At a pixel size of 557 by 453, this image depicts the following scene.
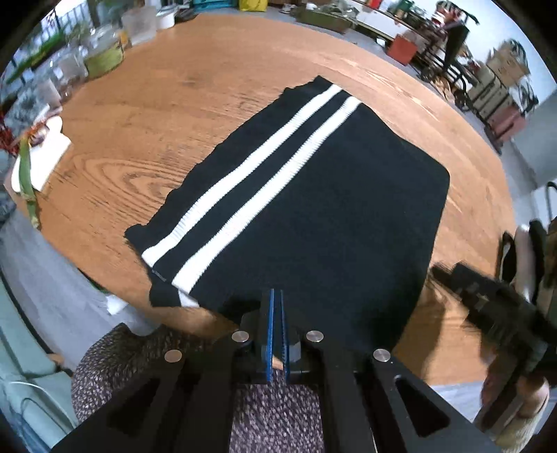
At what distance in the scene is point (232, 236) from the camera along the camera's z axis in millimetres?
185

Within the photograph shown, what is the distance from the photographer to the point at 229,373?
0.180 ft

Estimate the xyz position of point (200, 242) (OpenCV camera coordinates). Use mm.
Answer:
(-67, 5, 180)

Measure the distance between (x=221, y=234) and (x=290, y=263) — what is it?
66 millimetres

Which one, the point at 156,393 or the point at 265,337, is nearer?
the point at 156,393

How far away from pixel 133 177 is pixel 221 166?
0.335ft

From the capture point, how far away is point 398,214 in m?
0.213

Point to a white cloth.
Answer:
[45,157]

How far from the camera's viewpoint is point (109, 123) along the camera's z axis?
0.202 m

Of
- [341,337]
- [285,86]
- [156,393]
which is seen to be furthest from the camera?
[285,86]

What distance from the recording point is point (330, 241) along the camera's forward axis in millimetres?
193

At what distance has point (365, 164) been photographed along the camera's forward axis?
224 mm

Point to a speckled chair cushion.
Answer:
[115,369]

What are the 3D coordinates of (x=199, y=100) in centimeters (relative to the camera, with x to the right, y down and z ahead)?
(-10.0, -17.7, 22.4)

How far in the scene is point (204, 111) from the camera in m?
0.220

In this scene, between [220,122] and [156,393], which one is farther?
[220,122]

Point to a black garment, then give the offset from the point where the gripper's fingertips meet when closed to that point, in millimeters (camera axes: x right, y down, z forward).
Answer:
(313, 195), offset (36, -75, 73)

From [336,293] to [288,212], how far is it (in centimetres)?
8.6

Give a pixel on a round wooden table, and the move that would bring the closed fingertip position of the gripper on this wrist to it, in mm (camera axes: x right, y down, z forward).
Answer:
(139, 115), offset (-185, -198, 79)

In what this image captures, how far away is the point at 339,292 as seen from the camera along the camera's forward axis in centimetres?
18.2

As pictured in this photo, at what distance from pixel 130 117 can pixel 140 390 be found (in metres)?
0.312
